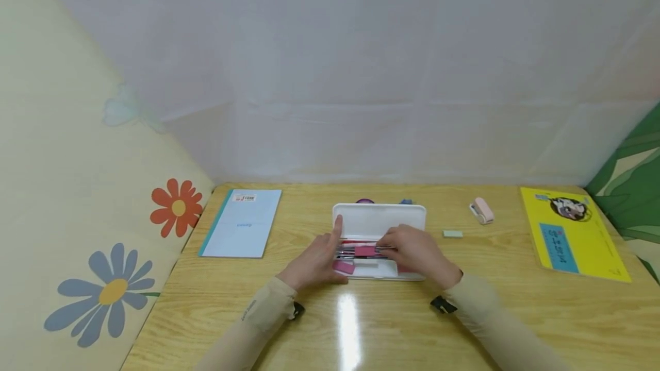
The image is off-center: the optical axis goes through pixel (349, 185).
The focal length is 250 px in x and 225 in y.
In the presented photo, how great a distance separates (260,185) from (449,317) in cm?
55.9

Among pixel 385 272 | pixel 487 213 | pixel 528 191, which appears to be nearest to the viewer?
pixel 385 272

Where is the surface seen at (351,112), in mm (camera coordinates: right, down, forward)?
(4, -171, 527)

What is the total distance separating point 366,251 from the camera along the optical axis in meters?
0.55

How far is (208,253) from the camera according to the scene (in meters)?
0.56

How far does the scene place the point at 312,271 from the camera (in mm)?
449

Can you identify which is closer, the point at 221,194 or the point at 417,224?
the point at 417,224

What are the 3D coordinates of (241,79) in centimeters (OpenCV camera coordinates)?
(-20.5, -22.3, 47.9)

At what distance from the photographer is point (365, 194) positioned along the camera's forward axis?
676 mm

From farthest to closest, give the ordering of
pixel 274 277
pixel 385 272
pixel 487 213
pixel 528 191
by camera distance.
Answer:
pixel 528 191
pixel 487 213
pixel 385 272
pixel 274 277

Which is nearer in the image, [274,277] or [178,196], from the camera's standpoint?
[274,277]

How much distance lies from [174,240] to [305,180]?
33.4 cm

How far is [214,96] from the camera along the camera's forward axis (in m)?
0.49

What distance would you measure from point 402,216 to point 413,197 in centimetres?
13.1

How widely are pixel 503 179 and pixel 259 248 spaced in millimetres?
639

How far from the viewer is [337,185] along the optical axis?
698 millimetres

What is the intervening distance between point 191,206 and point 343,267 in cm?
40.1

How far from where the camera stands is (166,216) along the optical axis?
20.93 inches

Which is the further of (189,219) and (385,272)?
(189,219)

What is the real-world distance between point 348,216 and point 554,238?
18.42 inches

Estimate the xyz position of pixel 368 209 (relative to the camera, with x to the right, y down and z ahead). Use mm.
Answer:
(43, 57, 555)

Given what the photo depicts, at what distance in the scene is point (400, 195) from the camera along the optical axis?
0.67 m

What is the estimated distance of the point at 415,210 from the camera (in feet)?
1.81
